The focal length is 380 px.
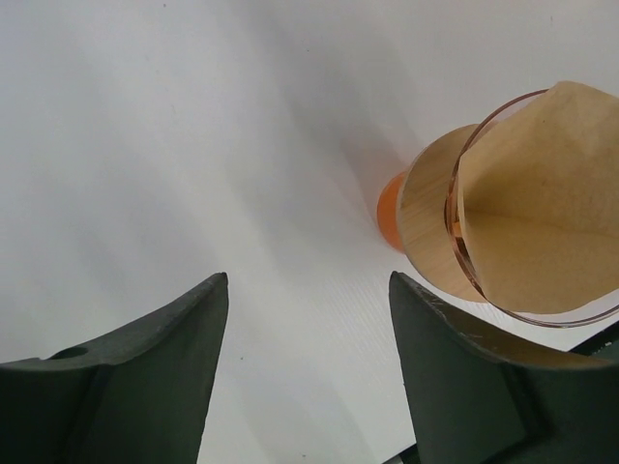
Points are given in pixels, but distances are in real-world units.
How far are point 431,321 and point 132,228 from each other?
352 millimetres

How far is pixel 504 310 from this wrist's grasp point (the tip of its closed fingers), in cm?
9.7

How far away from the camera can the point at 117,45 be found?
1.222 feet

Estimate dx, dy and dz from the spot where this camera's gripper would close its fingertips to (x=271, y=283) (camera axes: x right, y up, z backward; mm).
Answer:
(-40, -32, -236)

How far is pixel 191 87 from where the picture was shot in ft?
1.24

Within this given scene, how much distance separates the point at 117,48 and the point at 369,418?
1.496 feet

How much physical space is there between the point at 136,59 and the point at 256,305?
27.5 centimetres

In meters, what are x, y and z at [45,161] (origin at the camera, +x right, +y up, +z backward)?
(-0.265, 0.073, -0.372)

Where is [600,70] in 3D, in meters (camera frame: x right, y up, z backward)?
(0.304, 0.175, -0.396)

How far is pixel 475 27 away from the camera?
1.277 feet

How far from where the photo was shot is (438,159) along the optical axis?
248 mm

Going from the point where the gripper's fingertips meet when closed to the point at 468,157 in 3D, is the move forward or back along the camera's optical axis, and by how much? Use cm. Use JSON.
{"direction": "forward", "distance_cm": 2.9}

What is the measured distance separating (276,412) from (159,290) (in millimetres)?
174

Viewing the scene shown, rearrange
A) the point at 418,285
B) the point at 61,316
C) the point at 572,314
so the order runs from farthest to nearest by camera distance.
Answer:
the point at 61,316, the point at 572,314, the point at 418,285

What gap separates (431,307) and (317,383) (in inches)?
12.54

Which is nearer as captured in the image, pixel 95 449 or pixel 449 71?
pixel 95 449

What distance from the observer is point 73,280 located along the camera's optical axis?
375mm

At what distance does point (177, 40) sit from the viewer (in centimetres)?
37.5

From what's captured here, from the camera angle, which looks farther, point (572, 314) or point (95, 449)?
point (572, 314)

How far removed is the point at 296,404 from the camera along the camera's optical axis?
1.281 feet

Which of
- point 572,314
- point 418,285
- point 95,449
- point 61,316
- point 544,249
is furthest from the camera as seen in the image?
point 61,316

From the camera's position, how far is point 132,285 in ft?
1.24

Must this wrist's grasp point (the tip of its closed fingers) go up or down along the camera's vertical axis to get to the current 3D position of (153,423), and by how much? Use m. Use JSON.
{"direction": "down", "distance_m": 0.022}

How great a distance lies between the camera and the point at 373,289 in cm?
39.1

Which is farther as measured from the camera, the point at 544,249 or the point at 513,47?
the point at 513,47

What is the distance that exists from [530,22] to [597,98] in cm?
28.2

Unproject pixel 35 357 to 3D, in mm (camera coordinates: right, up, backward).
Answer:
(-279, -123, -376)
